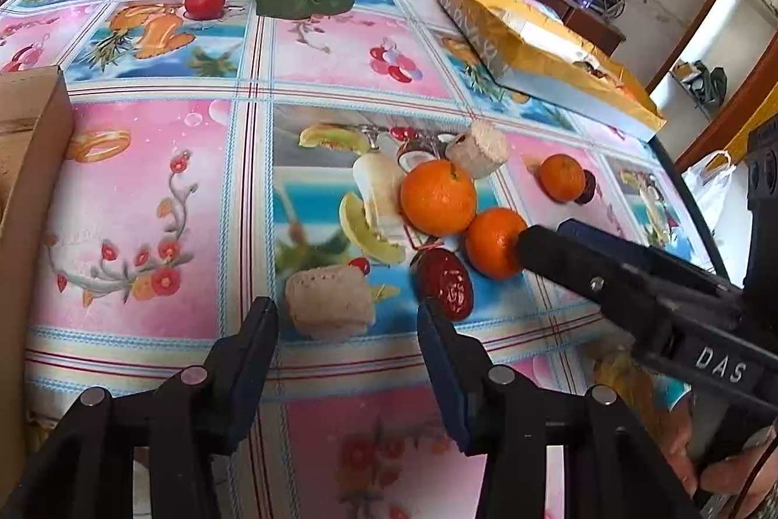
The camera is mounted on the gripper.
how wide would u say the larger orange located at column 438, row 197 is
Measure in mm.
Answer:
Around 35mm
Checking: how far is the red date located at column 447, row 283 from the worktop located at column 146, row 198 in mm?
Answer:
Around 132mm
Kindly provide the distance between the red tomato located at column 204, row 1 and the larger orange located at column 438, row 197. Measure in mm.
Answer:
Around 220mm
